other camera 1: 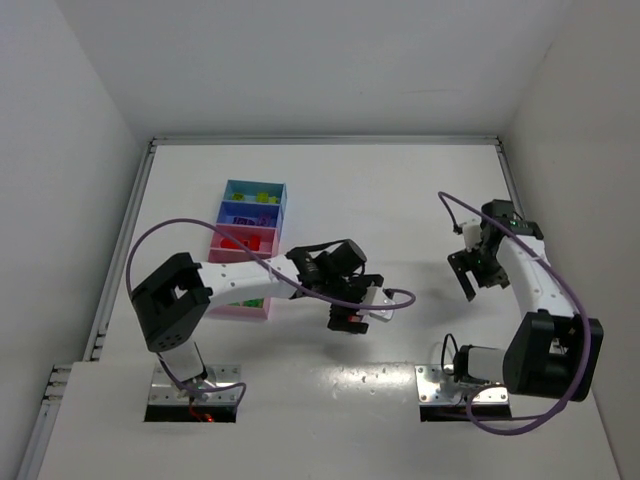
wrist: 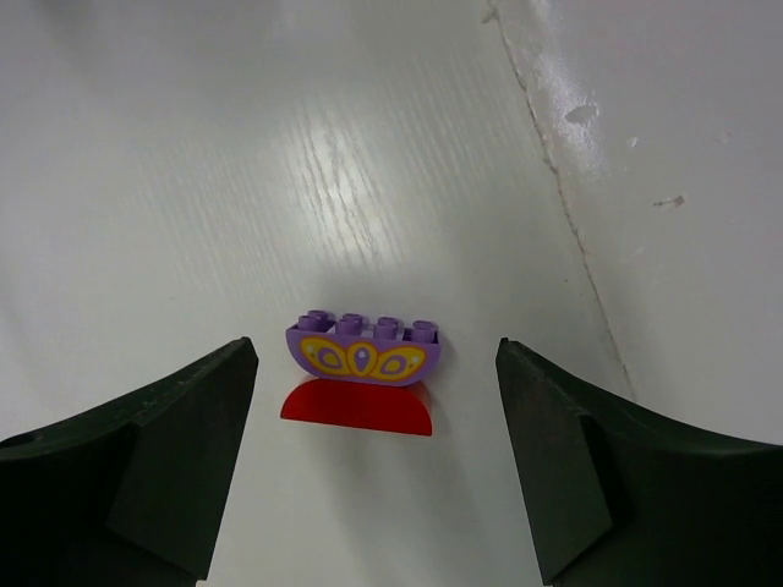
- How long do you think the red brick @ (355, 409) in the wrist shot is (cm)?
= 6.2
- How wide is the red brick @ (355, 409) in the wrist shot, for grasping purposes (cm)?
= 1.9
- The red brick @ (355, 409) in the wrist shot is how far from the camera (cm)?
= 20.4
